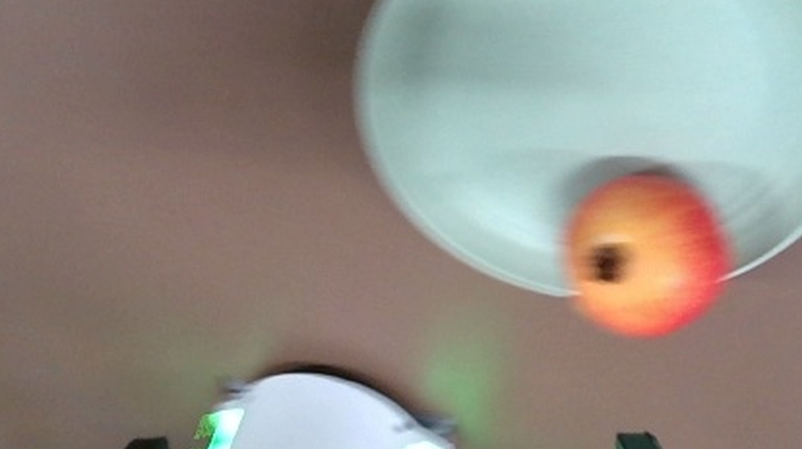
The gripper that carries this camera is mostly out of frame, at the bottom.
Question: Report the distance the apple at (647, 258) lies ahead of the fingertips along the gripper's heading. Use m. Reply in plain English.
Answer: In the pointing direction, the distance still to close between the jaws and the apple at (647, 258) is 0.162 metres.

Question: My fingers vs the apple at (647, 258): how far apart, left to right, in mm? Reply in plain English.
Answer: Measured sideways from the fingers, the position of the apple at (647, 258) is 101 millimetres right.

